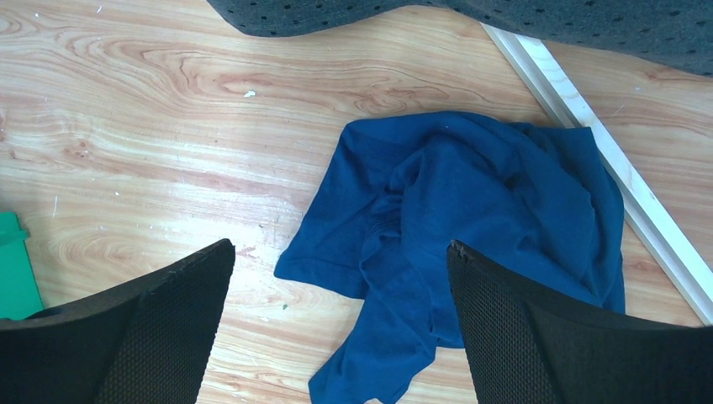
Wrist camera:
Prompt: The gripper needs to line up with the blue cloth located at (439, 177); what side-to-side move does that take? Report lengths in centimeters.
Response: right by 6.8 cm

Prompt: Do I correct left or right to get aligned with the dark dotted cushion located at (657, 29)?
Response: right

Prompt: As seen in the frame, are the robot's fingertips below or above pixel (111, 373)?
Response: above

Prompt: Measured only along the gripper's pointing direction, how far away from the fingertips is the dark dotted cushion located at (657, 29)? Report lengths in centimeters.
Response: around 11.8 cm

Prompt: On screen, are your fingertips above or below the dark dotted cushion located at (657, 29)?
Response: below

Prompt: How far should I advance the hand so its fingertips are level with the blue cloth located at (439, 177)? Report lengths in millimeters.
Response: around 102 mm

